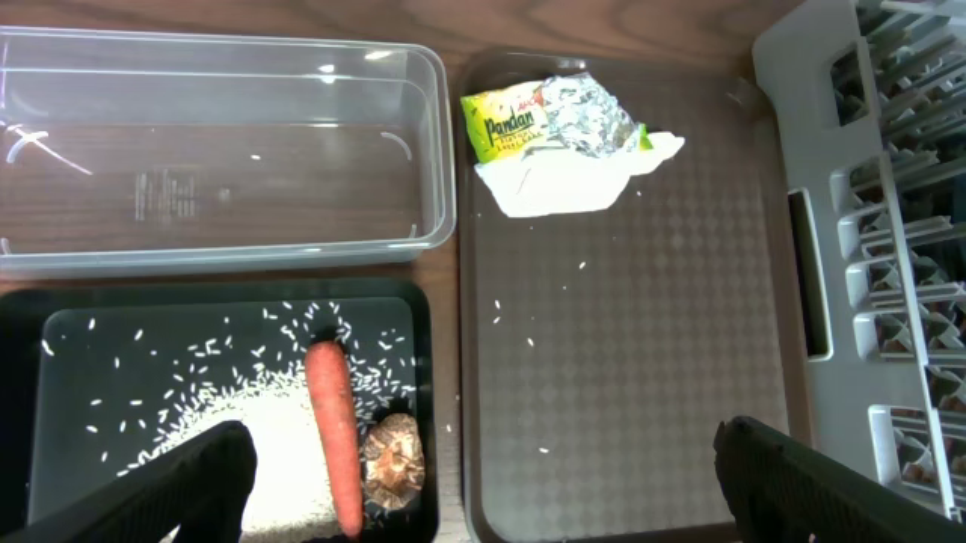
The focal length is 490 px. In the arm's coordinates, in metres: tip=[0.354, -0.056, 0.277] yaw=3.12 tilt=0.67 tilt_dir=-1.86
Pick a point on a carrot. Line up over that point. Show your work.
Carrot: pixel (326, 370)
Where the gripper would land: (406, 386)
Error right in the image ≈ -0.055 m
Error up in the image ≈ 0.011 m
Image right, in the arm's axes = (cos(yaw), sin(yaw)) = (cos(3.12), sin(3.12)) = (-1.000, 0.022)
Image up, in the arm's axes = (-sin(yaw), cos(yaw)) = (-0.022, -1.000)
Move = error right × image right + error up × image up = -0.055 × (-1.000, 0.022) + 0.011 × (-0.022, -1.000) = (0.055, -0.012) m
New position = tip + move = (0.354, -0.056) + (0.055, -0.012) = (0.409, -0.068) m
Distance to move = √(0.055² + (-0.012)²) = 0.056 m
Lined up already (within 0.02 m)? 0.056 ≥ 0.02, so no
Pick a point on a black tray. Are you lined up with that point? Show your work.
Black tray: pixel (384, 303)
Where the gripper would land: (406, 386)
Error right in the image ≈ -0.019 m
Error up in the image ≈ 0.060 m
Image right, in the arm's axes = (cos(yaw), sin(yaw)) = (cos(3.12), sin(3.12)) = (-1.000, 0.022)
Image up, in the arm's axes = (-sin(yaw), cos(yaw)) = (-0.022, -1.000)
Move = error right × image right + error up × image up = -0.019 × (-1.000, 0.022) + 0.060 × (-0.022, -1.000) = (0.018, -0.060) m
New position = tip + move = (0.354, -0.056) + (0.018, -0.060) = (0.372, -0.116) m
Distance to move = √(0.018² + (-0.060)²) = 0.063 m
Lined up (within 0.02 m)? 0.063 ≥ 0.02, so no
